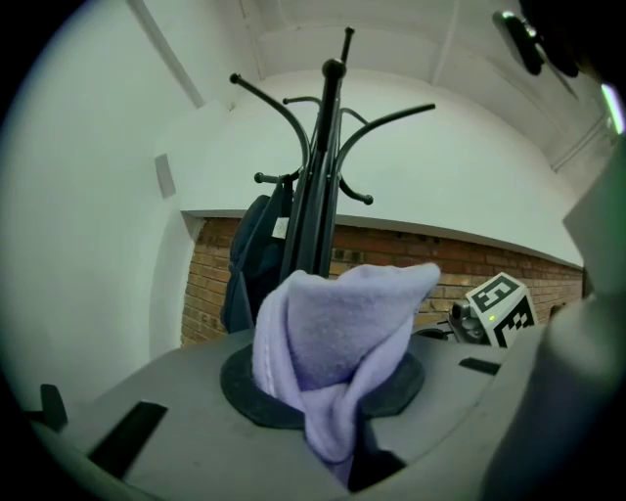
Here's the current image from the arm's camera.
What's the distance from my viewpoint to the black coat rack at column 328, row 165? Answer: 17.9 centimeters
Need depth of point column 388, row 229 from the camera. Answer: 52.7 centimeters
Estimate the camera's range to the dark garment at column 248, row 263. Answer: 14.9 centimeters
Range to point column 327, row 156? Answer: 17.6 centimeters
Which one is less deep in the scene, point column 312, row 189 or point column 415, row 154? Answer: point column 312, row 189
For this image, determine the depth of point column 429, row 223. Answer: 42.5 centimeters
